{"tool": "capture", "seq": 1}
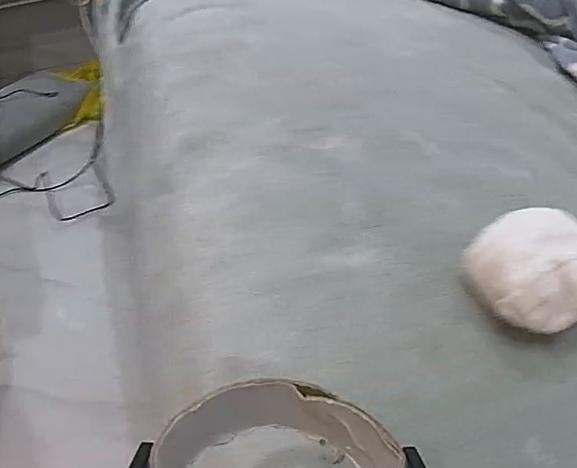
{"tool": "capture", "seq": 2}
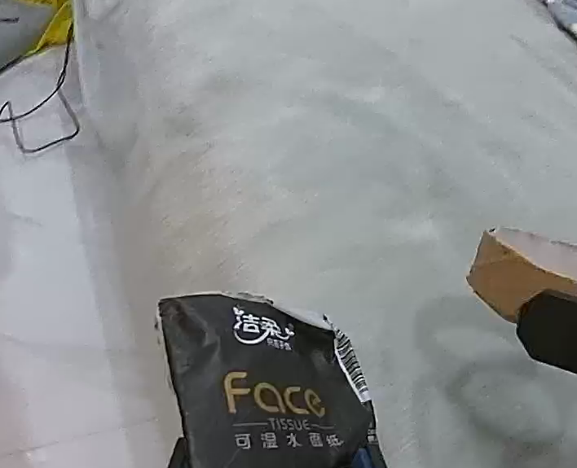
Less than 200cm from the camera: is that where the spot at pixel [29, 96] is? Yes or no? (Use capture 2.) yes
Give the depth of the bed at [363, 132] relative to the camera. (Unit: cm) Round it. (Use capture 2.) approximately 28cm
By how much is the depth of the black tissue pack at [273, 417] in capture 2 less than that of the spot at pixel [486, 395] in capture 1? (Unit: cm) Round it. 7cm
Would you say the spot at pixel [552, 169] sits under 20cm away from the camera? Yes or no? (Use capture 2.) no
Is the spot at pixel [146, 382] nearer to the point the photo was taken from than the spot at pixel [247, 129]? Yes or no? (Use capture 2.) no
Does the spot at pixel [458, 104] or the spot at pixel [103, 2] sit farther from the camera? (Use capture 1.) the spot at pixel [103, 2]
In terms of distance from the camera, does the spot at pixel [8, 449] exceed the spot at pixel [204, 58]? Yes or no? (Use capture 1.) yes
